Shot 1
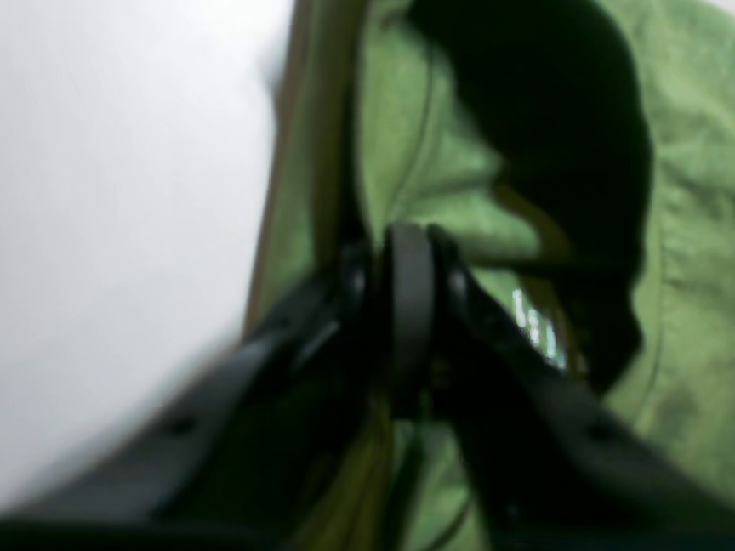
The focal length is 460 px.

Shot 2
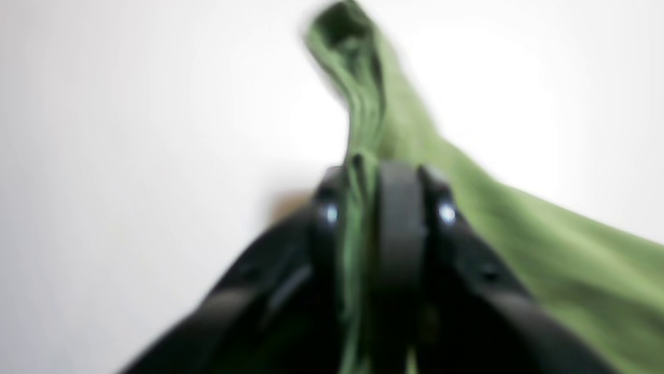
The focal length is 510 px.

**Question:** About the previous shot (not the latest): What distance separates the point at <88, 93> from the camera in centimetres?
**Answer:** Roughly 8.6 cm.

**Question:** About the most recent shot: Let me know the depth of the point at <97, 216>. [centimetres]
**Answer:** Roughly 23.4 cm.

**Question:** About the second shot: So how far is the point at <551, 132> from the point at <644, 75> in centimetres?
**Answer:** Roughly 6.6 cm.

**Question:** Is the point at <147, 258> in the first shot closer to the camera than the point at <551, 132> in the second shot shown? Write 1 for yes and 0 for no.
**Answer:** 1

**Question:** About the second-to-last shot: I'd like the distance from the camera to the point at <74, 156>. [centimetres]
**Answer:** Roughly 8.6 cm.

